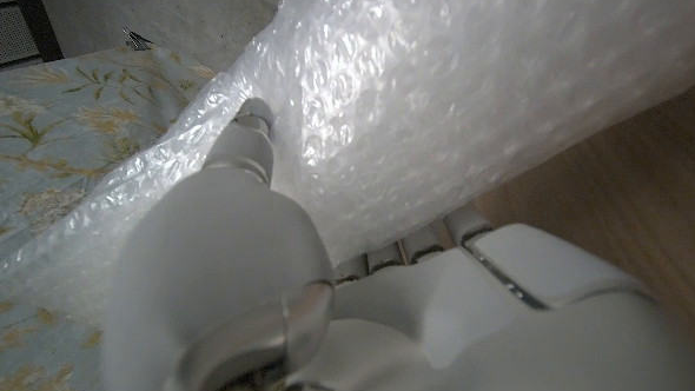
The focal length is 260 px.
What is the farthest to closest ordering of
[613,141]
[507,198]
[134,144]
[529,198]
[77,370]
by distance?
[134,144] > [77,370] > [507,198] > [529,198] > [613,141]

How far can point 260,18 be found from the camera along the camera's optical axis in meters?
0.872

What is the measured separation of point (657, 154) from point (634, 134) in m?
0.026

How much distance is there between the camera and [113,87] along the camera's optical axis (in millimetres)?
636

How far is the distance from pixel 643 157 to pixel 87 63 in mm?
1008

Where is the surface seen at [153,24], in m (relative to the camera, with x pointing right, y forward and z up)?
(-0.722, 1.011, 0.587)

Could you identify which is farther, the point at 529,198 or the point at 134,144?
the point at 134,144

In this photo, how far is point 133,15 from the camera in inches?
40.33

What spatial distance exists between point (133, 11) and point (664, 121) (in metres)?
1.436

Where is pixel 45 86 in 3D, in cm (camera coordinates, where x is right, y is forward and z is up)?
(-62.8, 56.5, 20.7)

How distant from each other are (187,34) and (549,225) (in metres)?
1.217

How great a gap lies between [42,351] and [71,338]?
2.2 centimetres

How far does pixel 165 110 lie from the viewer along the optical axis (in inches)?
26.27

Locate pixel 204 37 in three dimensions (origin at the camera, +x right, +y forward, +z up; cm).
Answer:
(-51.4, 97.0, 52.3)

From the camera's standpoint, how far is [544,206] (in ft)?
0.707

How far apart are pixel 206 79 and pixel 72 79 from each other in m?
0.317

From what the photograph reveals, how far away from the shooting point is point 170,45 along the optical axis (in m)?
1.037

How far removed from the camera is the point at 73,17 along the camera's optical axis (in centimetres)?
112.3

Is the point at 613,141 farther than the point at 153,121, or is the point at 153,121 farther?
the point at 153,121

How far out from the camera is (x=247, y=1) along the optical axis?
858mm

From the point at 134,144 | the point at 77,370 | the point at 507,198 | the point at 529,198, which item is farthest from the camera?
the point at 134,144

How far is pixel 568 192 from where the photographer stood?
0.201 m
